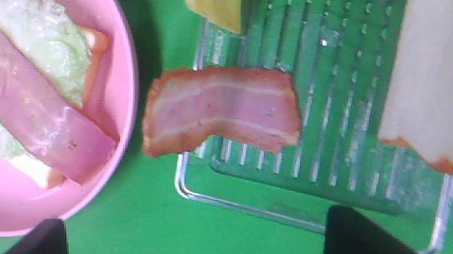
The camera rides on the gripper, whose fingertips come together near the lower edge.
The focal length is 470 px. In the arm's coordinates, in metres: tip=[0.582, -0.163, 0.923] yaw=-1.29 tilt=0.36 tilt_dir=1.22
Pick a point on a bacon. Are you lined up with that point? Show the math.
Bacon: pixel (245, 105)
Where the gripper would land: (264, 131)
Offset right in the picture ≈ -0.012 m
Offset up in the picture ≈ 0.015 m
Picture right, in the arm's axes = (cos(yaw), sin(yaw)) = (cos(-1.29), sin(-1.29)) = (0.277, -0.961)
Picture up, in the arm's axes = (-sin(yaw), cos(yaw)) = (0.961, 0.277)
Move = offset right × picture right + offset up × picture up = -0.012 × (0.277, -0.961) + 0.015 × (0.961, 0.277) = (0.011, 0.016) m
New position = tip + move = (0.582, -0.163) + (0.011, 0.016) = (0.593, -0.147) m
Length of the move = √(0.011² + 0.016²) = 0.019 m
Lined up (within 0.02 m)? 0.019 < 0.02, so yes
